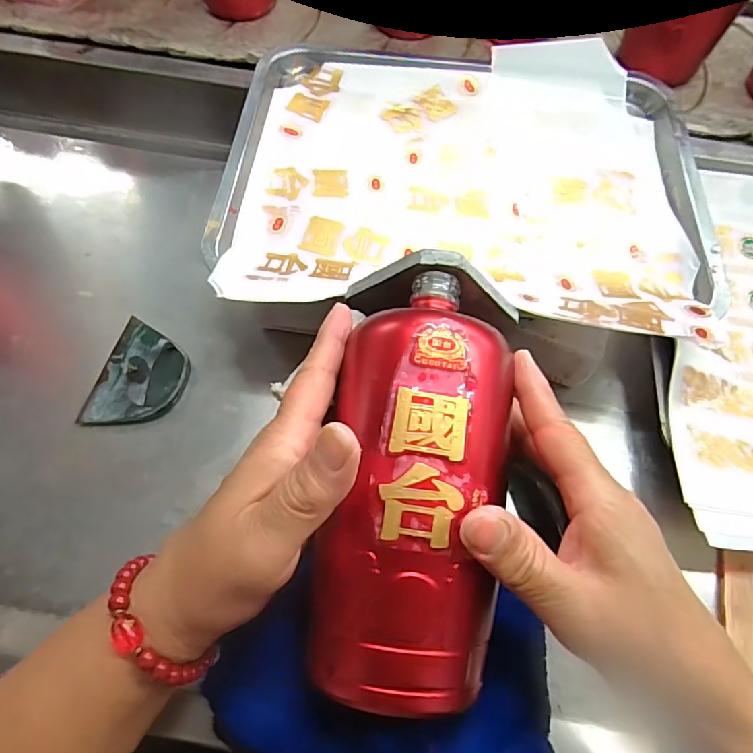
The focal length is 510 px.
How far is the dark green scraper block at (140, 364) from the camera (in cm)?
36.2
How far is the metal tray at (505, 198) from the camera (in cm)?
37.6
